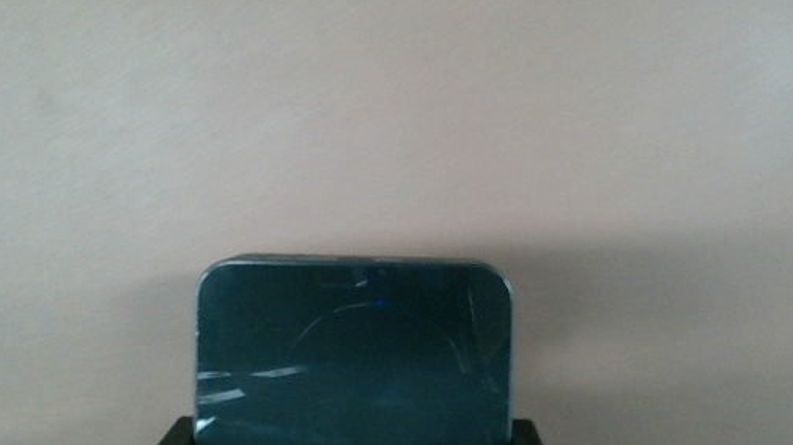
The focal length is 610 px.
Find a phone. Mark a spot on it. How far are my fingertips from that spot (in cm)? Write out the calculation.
Where the fingertips would meet: at (360, 444), depth ≈ 16.4 cm
Phone: at (353, 417), depth ≈ 13.9 cm
Forward = object depth - fingertip depth = 13.9 - 16.4 = -2.5 cm
Right of the fingertips ≈ 0.0 cm
Down from the fingertips ≈ -1.5 cm
Distance = √(forward² + right² + down²) = √((-2.5)² + 0.0² + (-1.5)²) = 2.9 cm
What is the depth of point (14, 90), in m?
0.19
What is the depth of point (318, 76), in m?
0.19
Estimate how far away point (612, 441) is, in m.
0.20
